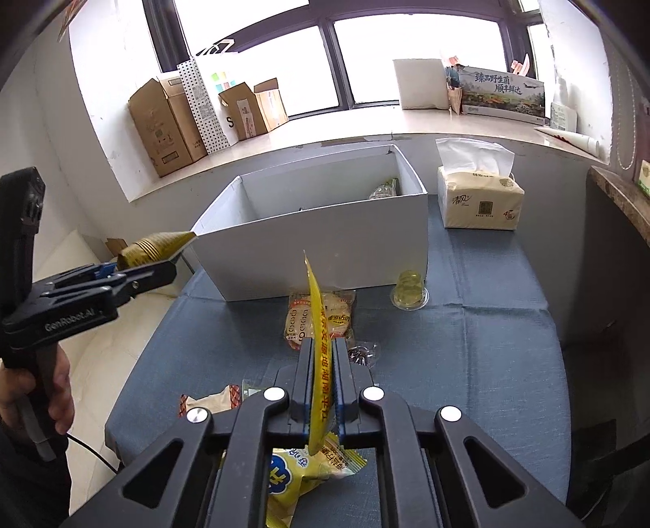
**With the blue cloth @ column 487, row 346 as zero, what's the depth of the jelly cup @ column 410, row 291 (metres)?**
About 0.060 m further away.

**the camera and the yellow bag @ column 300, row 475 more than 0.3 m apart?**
No.

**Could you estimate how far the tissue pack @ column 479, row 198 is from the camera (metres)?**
0.301 m from the camera.

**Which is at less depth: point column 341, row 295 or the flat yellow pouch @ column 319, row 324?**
The flat yellow pouch @ column 319, row 324 is the nearer one.

